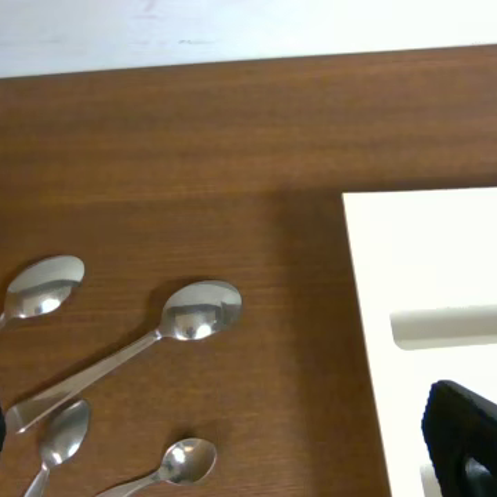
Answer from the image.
Right now, the shiny metal spoon @ column 39, row 290 is 10.9 inches from the gripper tips.
